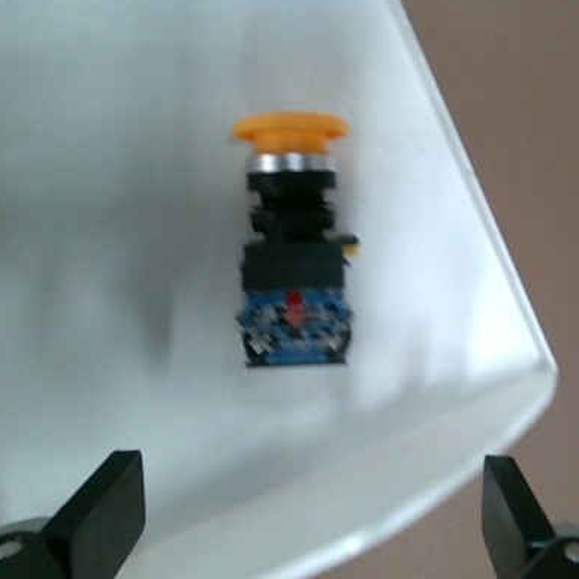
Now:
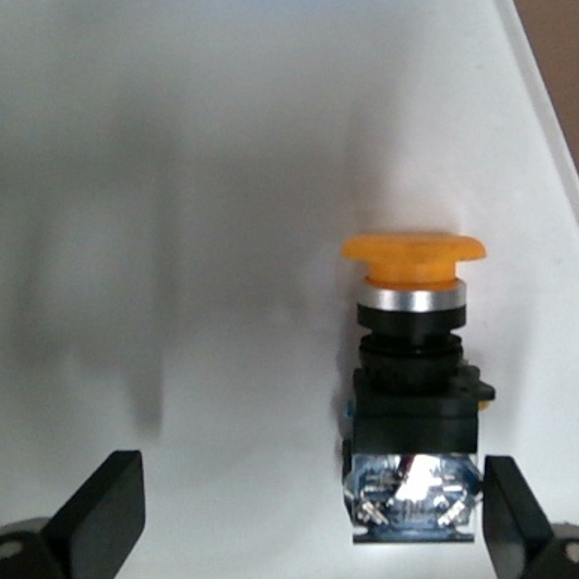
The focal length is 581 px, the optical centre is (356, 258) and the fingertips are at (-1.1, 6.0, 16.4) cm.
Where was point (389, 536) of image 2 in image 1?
[276, 360]
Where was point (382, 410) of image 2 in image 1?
[264, 255]
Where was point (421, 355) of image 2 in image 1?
[295, 207]
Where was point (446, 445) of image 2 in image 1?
[318, 281]
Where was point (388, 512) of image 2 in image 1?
[274, 342]
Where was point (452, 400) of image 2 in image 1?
[322, 244]
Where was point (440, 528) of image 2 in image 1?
[318, 353]
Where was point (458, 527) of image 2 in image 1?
[332, 351]
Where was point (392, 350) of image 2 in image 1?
[272, 206]
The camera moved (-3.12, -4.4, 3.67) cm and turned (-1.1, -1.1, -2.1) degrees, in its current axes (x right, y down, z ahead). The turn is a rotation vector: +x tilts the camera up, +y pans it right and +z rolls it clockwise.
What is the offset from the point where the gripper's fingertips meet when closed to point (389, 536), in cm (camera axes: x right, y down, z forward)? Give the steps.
In image 1: (276, 360)
Lens distortion: small
Without the rotation = (276, 360) rotated by (1.1, 1.1, 2.1) degrees = (284, 346)
Parallax in y = 346 − 536 = -190 px
Pixels from centre = 346 − 258 = 88 px
Depth = (focal length × move down − pixels from centre × move ahead) / parallax = (581 × (-4.4) − 88 × 3.67) / (-190) = (-2556.4 − 322.96) / (-190) = -2879.36 / (-190) = 15.2 cm
Right of the camera = (x − centre x) × depth / focal length = (389 − 356) × 15.2 / 581 = 0.9 cm
Down from the camera = (y − centre y) × depth / focal length = (536 − 258) × 15.2 / 581 = 7.3 cm
From the fingertips = (right, down, depth) − fingertips = (0.9, 7.3, 15.2) − (-1.1, 6.0, 16.4) = (2.0, 1.3, -1.2) cm
Between the fingers? maybe
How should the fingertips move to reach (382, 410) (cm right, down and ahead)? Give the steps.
In image 1: (264, 255)
Lens distortion: small
Without the rotation = (264, 255) rotated by (1.1, 1.1, 2.1) degrees = (276, 241)
Parallax in y = 241 − 410 = -169 px
Pixels from centre = 241 − 258 = -17 px
Depth = (focal length × move down − pixels from centre × move ahead) / parallax = (581 × (-4.4) − (-17) × 3.67) / (-169) = (-2556.4 − (-62.39)) / (-169) = -2494.01 / (-169) = 14.8 cm
Right of the camera = (x − centre x) × depth / focal length = (382 − 356) × 14.8 / 581 = 0.7 cm
Down from the camera = (y − centre y) × depth / focal length = (410 − 258) × 14.8 / 581 = 3.9 cm
From the fingertips = (right, down, depth) − fingertips = (0.7, 3.9, 14.8) − (-1.1, 6.0, 16.4) = (1.8, -2.1, -1.6) cm
Between the fingers? no
